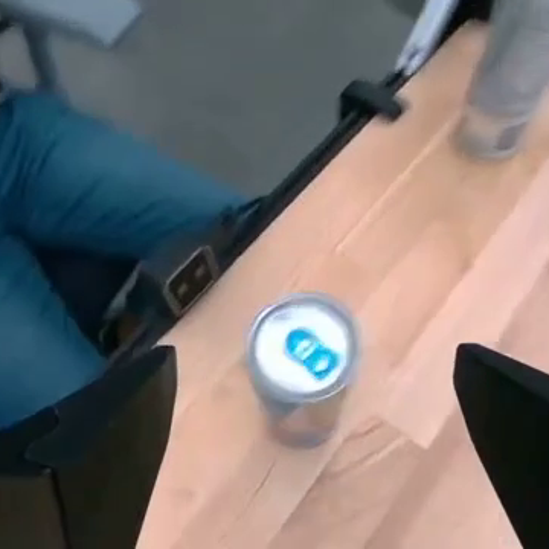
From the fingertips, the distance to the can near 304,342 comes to 4 inches.
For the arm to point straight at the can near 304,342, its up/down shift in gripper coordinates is 2 inches down.
